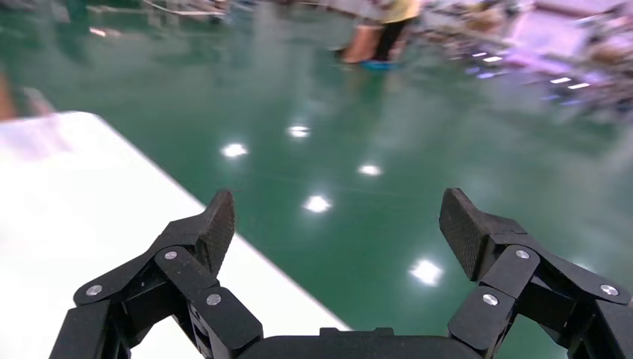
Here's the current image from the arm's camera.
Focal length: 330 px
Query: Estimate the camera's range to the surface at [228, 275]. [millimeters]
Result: 532 mm
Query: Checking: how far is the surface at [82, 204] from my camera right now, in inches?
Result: 24.4 in
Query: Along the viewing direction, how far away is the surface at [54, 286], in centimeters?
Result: 49.1 cm
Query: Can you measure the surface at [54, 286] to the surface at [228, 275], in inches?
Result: 10.1 in
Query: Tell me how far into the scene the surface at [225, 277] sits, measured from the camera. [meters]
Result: 0.528 m
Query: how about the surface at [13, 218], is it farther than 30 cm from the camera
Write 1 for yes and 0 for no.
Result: 1
